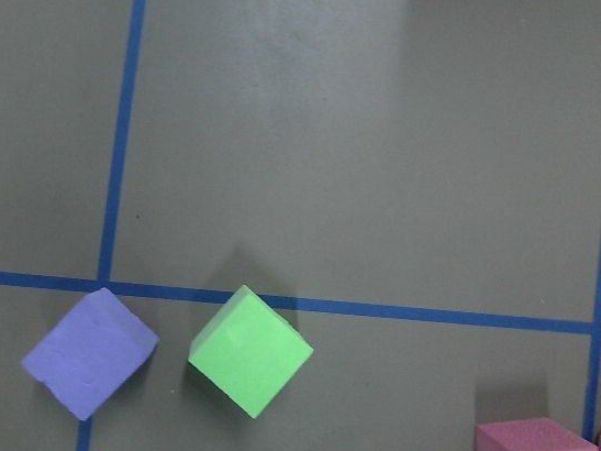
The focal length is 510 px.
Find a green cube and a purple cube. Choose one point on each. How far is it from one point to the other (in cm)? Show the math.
Green cube: pixel (247, 351), depth ≈ 33.8 cm
Purple cube: pixel (97, 347), depth ≈ 33.5 cm
Offset in the image plane ≈ 9.9 cm
Depth offset = 33.8 - 33.5 = 0.3 cm
Straight-line distance = sqrt(offset in the image plane^2 + depth offset^2) = sqrt(9.9^2 + 0.3^2) = 9.9 cm
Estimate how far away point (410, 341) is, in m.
0.405
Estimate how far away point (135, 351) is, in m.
0.336
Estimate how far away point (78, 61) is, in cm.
39.4
